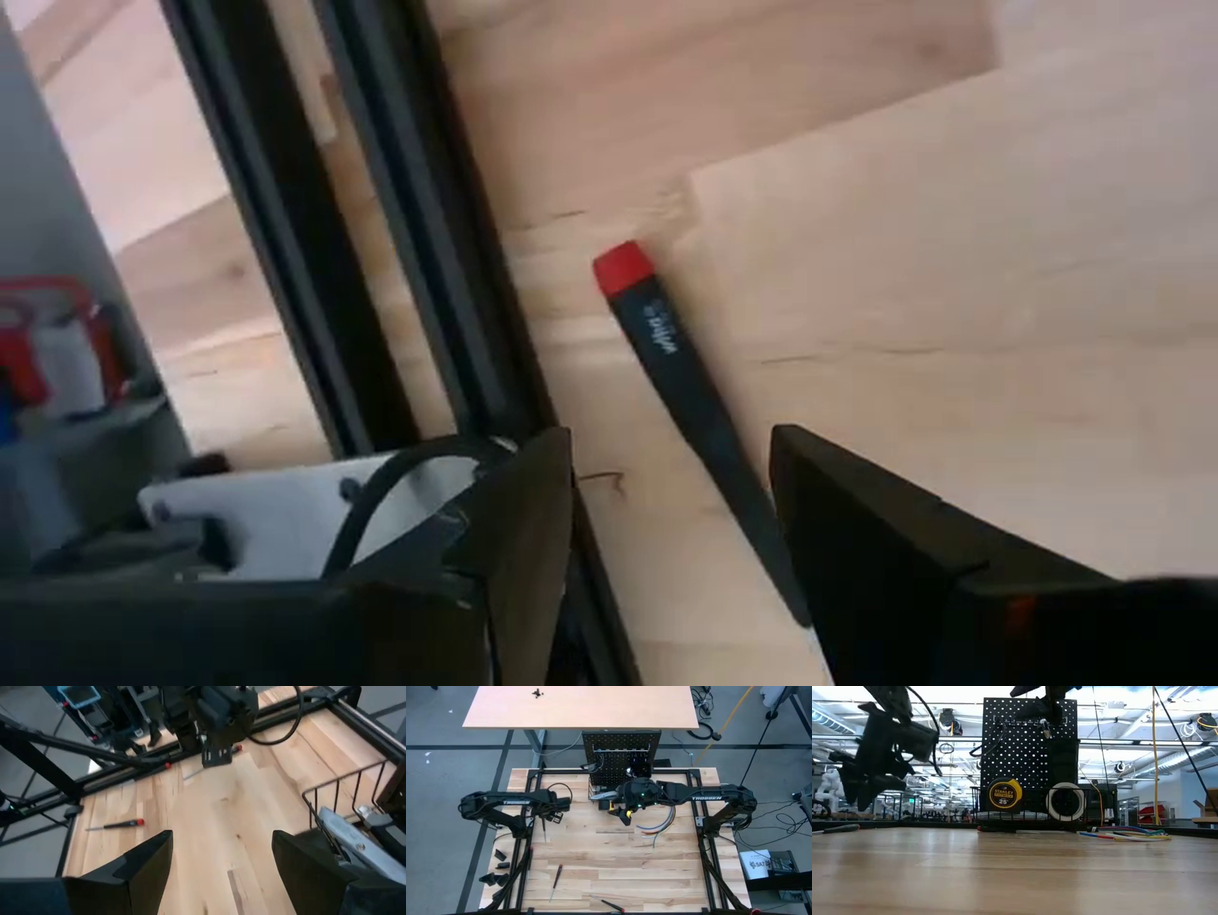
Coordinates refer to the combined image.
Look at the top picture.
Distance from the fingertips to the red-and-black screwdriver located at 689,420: 5 cm.
